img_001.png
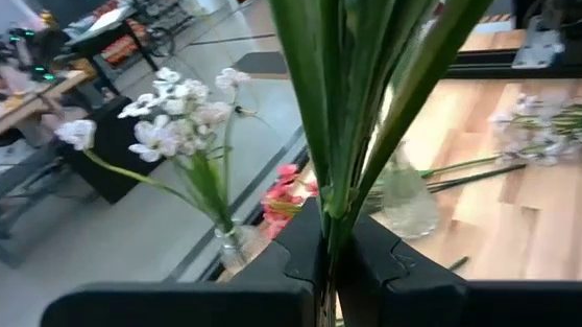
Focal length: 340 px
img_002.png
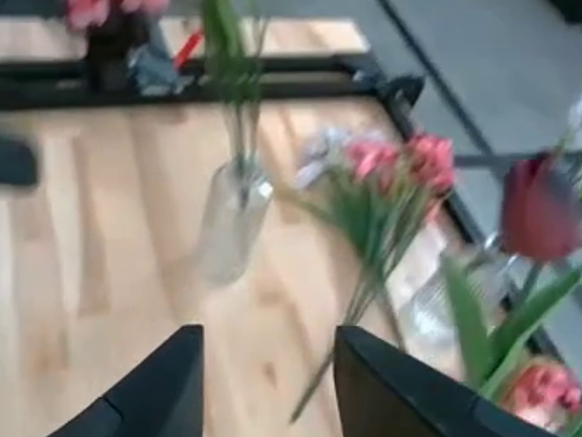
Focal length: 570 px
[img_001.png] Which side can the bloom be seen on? left
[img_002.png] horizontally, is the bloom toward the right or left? right
